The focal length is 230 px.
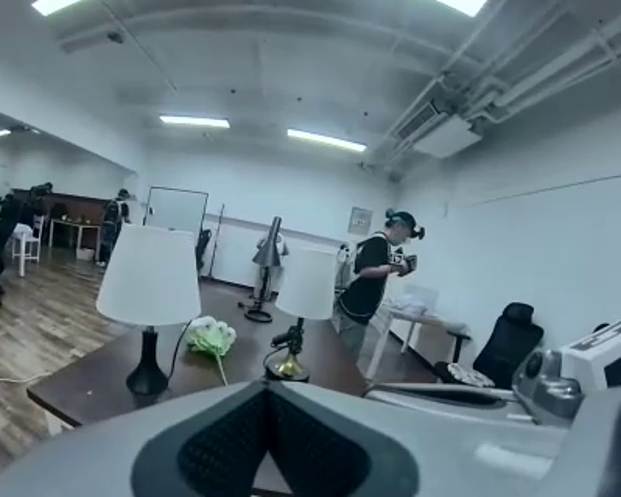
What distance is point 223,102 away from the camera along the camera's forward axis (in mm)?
3418

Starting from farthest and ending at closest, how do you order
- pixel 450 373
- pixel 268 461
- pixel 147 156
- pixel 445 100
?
pixel 147 156
pixel 445 100
pixel 450 373
pixel 268 461

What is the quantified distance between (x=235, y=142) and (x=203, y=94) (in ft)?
3.941

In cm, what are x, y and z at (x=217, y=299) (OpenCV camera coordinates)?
(-51.0, 28.4, 120.0)

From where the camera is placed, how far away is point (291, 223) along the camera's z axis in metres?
4.447

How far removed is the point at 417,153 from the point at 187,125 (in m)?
4.270

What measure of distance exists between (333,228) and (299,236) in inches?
26.17

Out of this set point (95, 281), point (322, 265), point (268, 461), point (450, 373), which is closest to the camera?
point (268, 461)

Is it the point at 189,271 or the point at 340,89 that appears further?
the point at 340,89

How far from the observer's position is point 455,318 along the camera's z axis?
246.0 centimetres

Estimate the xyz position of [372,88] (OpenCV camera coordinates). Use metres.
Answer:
(0.851, -2.027, 2.736)

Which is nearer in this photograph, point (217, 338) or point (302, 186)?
point (217, 338)

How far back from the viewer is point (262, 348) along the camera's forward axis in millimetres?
763

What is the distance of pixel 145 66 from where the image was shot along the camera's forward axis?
2409 mm

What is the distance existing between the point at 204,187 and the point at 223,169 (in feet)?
1.741

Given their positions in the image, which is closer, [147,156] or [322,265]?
[322,265]

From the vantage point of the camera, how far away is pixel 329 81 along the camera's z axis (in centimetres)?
276.7

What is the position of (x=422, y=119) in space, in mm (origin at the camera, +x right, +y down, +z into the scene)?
(1310, -1461, 2487)

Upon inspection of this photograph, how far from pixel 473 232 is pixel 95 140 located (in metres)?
5.625

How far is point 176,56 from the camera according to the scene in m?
2.348

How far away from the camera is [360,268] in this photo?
162.6 cm

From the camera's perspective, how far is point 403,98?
279.4cm

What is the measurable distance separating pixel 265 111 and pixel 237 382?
161.78 inches
